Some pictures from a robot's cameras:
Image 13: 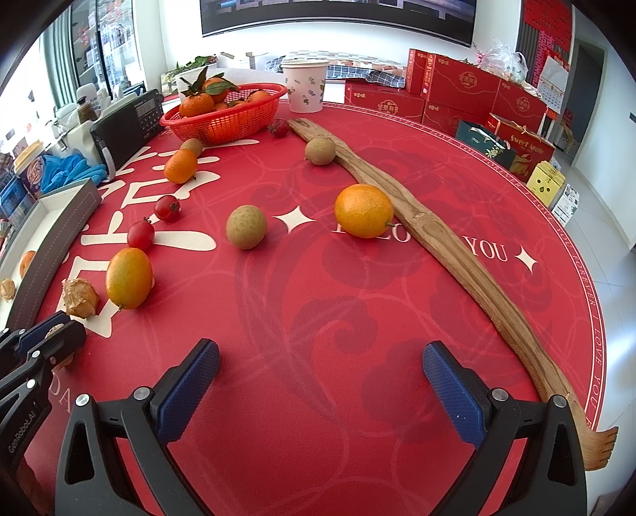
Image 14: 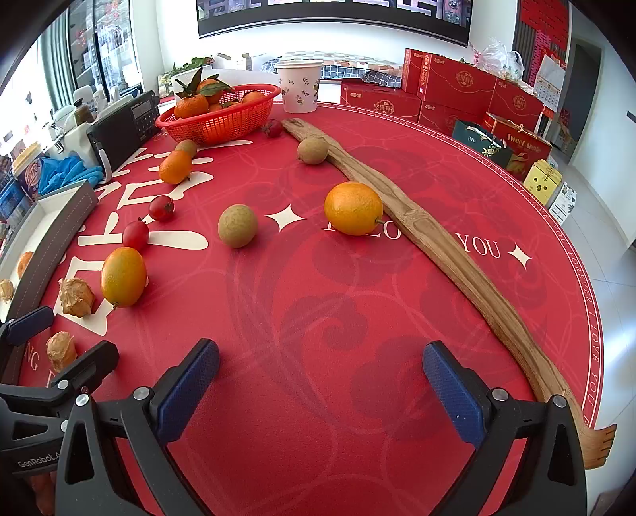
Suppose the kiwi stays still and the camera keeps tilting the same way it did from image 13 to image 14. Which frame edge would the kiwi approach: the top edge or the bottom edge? the top edge
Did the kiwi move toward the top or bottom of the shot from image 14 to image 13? bottom
